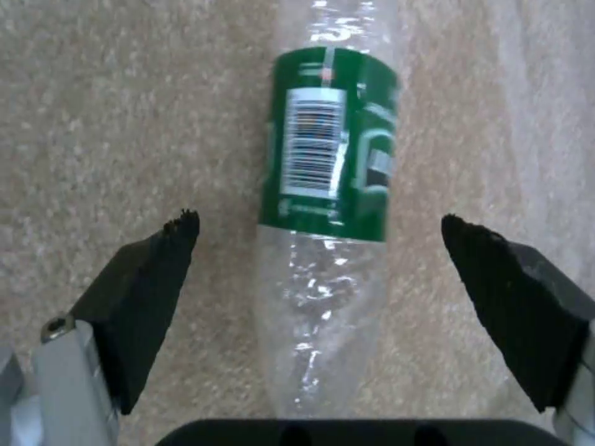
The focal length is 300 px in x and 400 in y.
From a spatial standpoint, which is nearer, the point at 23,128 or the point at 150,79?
the point at 23,128

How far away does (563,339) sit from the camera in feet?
0.26

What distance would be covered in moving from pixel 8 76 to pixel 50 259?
58 millimetres

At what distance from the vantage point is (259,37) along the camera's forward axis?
179 mm

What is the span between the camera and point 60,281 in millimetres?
130

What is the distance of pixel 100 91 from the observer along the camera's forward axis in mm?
139

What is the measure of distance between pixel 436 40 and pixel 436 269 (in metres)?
0.15

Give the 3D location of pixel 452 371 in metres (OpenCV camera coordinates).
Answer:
(0.137, 0.099, 0.267)

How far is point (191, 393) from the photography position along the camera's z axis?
0.512 ft

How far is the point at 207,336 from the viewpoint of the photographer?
161 mm

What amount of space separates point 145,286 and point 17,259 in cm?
8.3

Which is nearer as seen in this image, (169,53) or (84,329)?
(84,329)

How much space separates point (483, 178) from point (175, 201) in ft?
0.94

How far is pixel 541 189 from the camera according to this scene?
36.0cm

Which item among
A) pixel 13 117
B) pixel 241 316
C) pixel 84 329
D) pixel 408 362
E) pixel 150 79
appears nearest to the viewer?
pixel 84 329

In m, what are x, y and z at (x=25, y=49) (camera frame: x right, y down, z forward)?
(-0.114, -0.055, 0.125)

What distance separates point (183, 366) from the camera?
6.07 inches

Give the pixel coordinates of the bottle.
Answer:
[325, 186]
